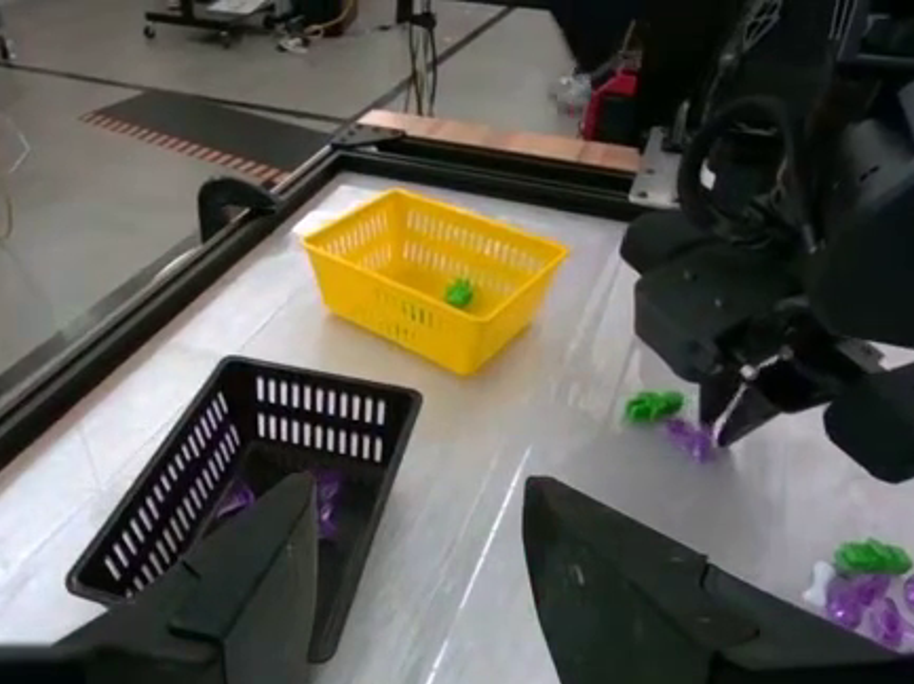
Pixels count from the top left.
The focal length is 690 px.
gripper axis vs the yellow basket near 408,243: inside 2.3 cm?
no
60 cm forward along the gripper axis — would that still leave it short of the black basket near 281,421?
no
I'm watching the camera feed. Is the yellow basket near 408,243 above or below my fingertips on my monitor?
In the camera image, the yellow basket near 408,243 is above the fingertips.
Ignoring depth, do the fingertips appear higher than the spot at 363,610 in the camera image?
Yes.
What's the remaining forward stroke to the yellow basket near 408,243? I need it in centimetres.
45 cm from the fingertips.
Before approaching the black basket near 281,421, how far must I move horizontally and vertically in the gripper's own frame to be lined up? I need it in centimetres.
It's 6 cm left and 9 cm down in the gripper's frame.
